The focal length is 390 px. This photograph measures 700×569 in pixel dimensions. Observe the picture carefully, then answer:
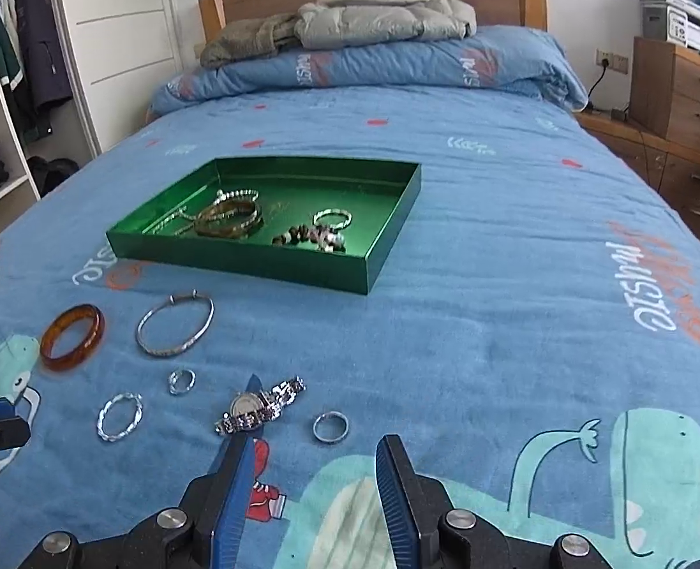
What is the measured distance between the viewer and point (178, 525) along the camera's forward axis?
0.065 meters

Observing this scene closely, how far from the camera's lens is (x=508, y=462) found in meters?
0.187

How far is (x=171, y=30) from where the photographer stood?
1627 mm

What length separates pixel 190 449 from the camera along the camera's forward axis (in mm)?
205

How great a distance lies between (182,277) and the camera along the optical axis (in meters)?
0.347

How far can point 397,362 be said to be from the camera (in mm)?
250

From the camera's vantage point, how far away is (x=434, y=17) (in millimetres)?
1090

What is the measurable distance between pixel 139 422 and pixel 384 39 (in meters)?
1.318

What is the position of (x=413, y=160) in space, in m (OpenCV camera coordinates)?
(0.096, -0.187, 0.566)

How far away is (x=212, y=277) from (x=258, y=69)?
3.910 ft

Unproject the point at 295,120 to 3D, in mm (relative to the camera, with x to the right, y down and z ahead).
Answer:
(-117, -384, 852)

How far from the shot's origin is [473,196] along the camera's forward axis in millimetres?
454

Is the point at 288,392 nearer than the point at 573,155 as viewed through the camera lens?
Yes

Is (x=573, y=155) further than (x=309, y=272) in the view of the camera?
Yes

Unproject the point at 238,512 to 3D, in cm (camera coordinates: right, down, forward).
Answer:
(-2.6, 5.4, 8.0)

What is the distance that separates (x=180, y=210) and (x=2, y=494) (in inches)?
14.95

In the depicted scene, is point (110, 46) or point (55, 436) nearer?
point (55, 436)

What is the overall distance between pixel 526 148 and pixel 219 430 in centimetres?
67.3

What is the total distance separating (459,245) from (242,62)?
50.00 inches

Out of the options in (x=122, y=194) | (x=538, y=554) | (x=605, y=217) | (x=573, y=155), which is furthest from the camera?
(x=573, y=155)

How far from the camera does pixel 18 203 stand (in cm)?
114.6

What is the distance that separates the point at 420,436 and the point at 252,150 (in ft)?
1.945

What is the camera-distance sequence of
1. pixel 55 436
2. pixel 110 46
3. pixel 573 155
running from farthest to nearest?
pixel 110 46 → pixel 573 155 → pixel 55 436
